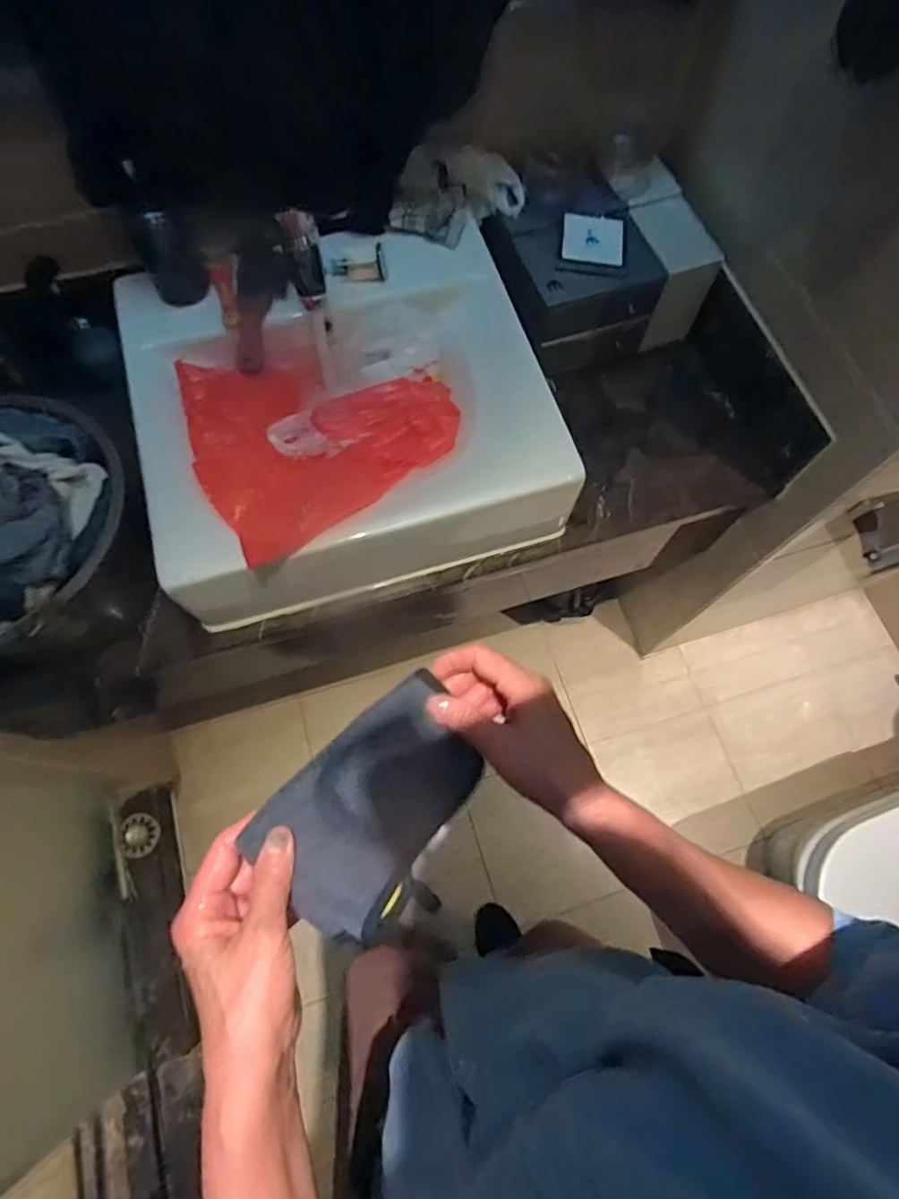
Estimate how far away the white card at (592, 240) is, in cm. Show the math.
Edge pixels: (561, 240), (624, 240)
Physical span ~ 7.3 cm
Apparent span = 624 - 561 = 63 px
Focal length ~ 590 px
Depth = focal length * physical span / apparent span = 590 * 7.3 / 63 = 68.4 cm
